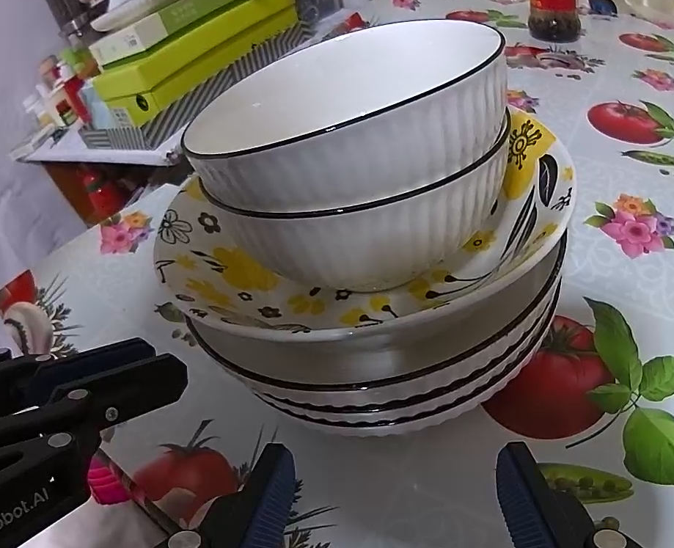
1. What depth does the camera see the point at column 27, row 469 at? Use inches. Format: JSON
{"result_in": 3.2}
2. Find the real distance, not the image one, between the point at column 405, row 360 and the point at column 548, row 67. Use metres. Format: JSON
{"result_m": 0.406}
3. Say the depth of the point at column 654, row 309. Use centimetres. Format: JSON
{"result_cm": 19.1}
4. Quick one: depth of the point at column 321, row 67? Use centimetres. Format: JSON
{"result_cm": 19.5}
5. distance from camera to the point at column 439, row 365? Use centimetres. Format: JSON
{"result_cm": 13.2}
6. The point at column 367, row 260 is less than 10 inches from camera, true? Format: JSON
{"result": true}
